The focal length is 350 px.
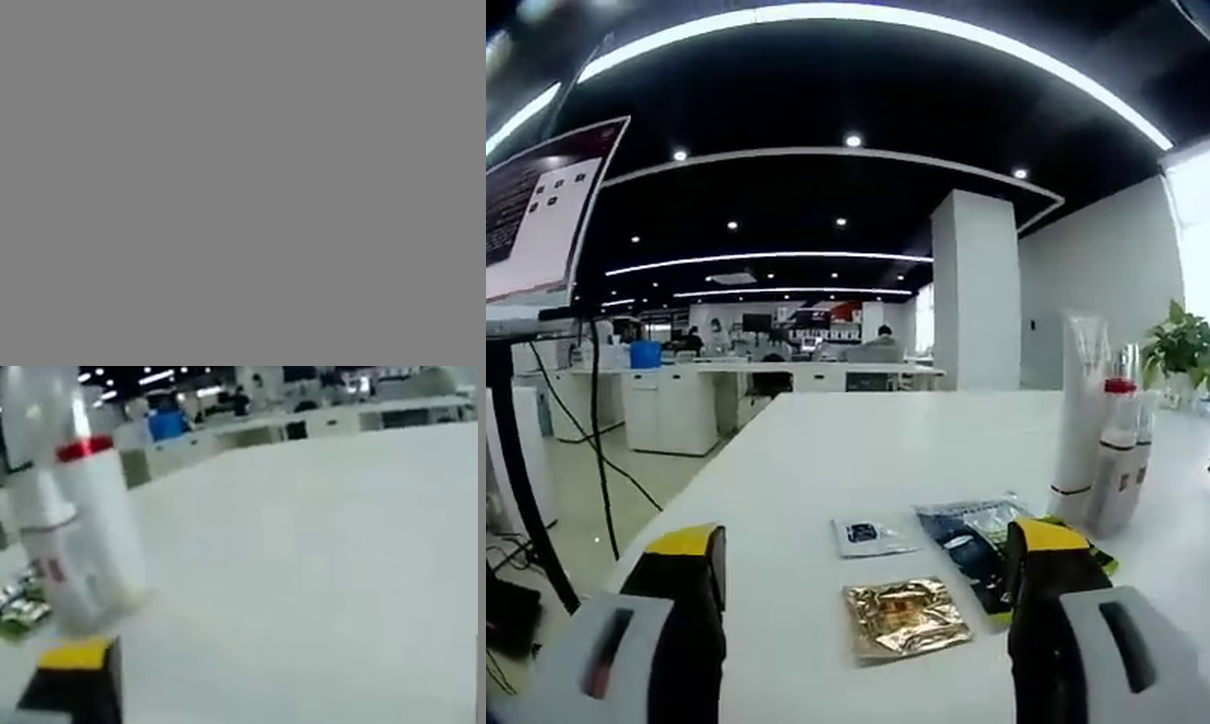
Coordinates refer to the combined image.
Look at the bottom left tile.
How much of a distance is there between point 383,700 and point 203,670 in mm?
94

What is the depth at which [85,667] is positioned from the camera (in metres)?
0.094

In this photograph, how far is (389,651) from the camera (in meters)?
0.156

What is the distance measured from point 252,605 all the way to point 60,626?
16.1 centimetres

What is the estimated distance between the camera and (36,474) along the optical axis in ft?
0.651

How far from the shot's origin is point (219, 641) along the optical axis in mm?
201

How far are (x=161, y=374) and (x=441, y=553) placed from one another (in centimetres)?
578.0

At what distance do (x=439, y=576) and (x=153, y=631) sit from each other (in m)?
0.195

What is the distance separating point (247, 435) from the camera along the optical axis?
10.051 feet

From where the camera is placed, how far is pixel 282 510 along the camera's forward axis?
16.12 inches

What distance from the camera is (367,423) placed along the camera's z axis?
7.102 feet

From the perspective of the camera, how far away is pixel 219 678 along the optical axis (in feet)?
0.558

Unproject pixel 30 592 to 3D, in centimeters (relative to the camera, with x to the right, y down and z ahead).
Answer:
(-22.3, 5.8, 31.5)

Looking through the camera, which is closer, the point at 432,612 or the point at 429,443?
the point at 432,612

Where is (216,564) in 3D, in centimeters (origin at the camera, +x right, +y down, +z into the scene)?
(-2.0, 1.8, 30.6)

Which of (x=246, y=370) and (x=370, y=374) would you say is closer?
(x=370, y=374)

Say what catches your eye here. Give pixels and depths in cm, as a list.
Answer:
- bottles (79, 525): 21.9 cm

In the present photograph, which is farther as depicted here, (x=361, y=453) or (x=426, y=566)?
(x=361, y=453)
